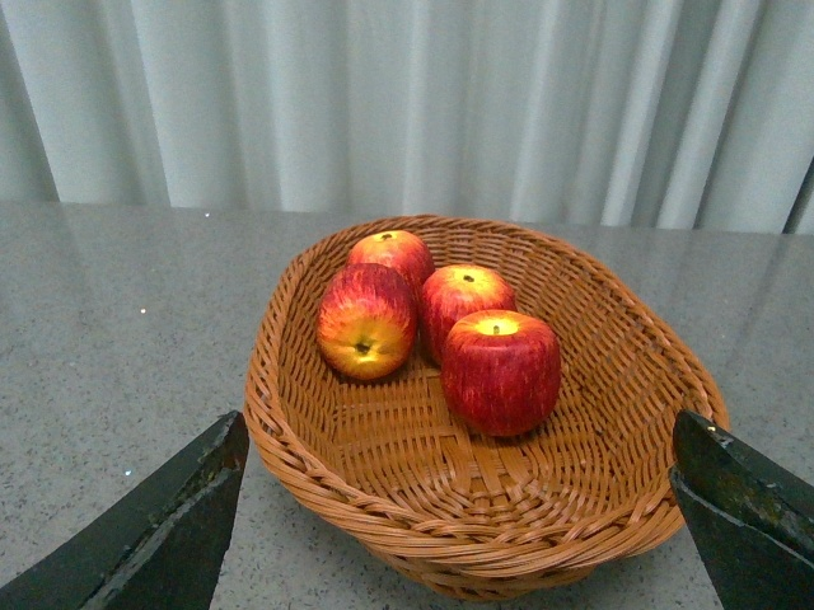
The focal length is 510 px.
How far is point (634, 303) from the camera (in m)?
0.326
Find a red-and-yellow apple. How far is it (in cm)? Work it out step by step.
Position in the image: (501, 369)
Endpoints: (500, 310), (500, 435)
Size in the image = 435 − 310 = 125 px
Physical size ≈ 6.8 cm
Depth = focal length × physical size ÷ size in the image = 510 × 6.8 ÷ 125 = 27.7 cm
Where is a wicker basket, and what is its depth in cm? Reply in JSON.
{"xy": [365, 456], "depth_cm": 27.6}
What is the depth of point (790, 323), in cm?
45.0
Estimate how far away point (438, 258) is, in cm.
45.4
